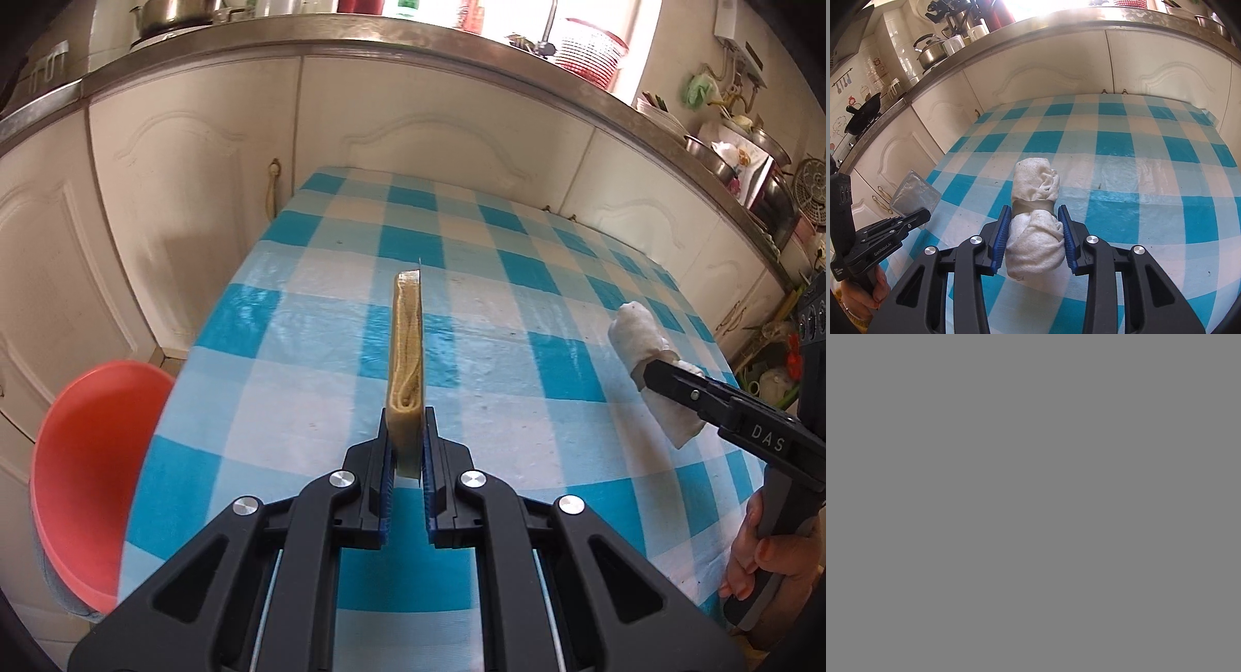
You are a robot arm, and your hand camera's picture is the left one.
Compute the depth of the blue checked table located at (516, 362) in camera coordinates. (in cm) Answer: 19.2 cm
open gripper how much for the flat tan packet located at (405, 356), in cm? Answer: 1.0 cm
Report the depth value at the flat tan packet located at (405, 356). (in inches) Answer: 3.7 in
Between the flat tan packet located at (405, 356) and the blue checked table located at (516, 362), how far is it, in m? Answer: 0.121 m
